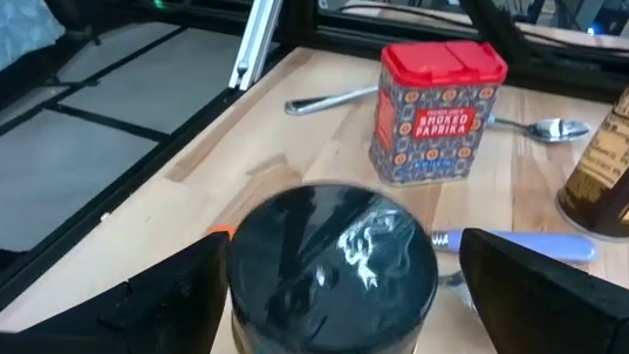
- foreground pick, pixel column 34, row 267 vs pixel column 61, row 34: pixel column 34, row 267
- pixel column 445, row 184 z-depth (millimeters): 260
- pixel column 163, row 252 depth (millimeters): 216
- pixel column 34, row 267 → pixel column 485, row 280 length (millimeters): 225
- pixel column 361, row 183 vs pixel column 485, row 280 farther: pixel column 361, row 183
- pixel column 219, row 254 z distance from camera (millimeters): 93
